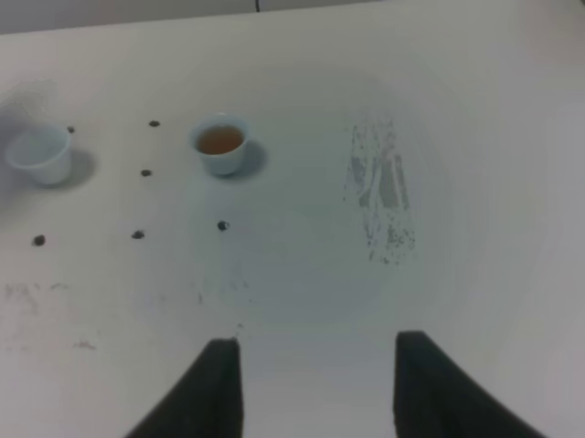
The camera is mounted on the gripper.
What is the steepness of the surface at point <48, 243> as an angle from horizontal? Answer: roughly 0°
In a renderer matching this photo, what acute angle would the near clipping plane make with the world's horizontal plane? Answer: roughly 41°
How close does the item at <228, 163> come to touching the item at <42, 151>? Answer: roughly 105 millimetres
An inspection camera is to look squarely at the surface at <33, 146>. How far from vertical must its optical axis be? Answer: roughly 46°
